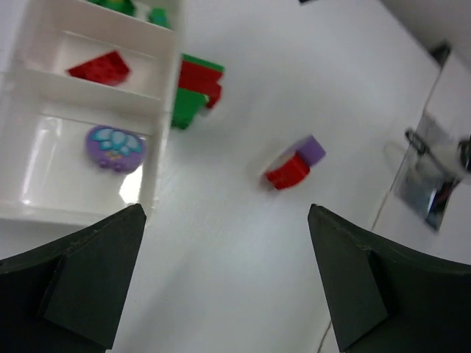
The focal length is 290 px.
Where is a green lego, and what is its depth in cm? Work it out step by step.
Location: (188, 101)
Edge pixels: (183, 129), (193, 92)
Span in the image = sqrt((193 - 183)^2 + (129 - 92)^2) = 38 px
True span: about 4.8 cm
Distance = focal length * true span / span in the image = 290 * 4.8 / 38 = 36.6 cm
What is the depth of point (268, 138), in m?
0.428
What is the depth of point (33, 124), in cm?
31.1
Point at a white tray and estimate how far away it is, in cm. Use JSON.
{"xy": [51, 183], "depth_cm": 31.4}
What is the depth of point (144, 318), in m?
0.325
